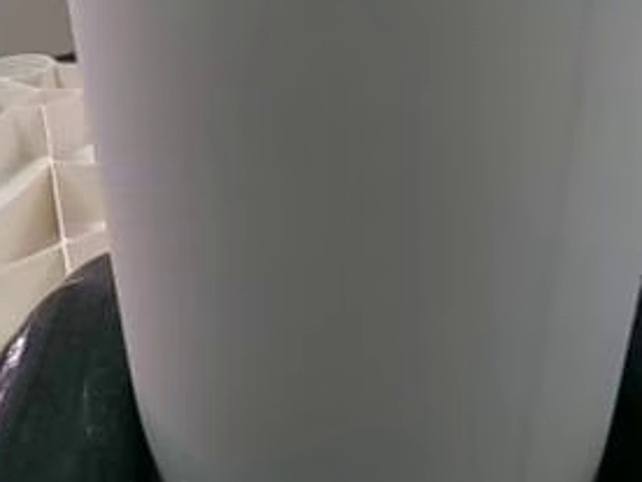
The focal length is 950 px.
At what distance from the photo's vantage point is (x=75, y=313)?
0.07 meters

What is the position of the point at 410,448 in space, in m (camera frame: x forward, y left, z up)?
(0.058, -0.005, -0.012)

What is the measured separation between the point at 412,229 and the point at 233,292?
1.1 cm

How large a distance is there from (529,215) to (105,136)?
0.085 ft

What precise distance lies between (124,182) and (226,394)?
14 millimetres

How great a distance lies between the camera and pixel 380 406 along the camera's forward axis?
56 millimetres

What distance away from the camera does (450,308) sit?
2.14 inches

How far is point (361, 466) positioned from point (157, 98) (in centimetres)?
2.5

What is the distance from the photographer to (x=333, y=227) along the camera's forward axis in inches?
2.07

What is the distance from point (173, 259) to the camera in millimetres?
56

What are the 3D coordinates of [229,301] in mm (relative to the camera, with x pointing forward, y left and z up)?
(55, 5, -3)

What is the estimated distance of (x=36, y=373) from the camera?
66mm

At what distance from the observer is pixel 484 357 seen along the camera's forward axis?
2.20 inches

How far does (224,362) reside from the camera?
57 mm

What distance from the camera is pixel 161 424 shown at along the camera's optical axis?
6.3 centimetres

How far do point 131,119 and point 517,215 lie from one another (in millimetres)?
23

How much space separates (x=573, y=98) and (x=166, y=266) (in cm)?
2.6

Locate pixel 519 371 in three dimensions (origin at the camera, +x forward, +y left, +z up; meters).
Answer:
(0.057, -0.012, -0.008)
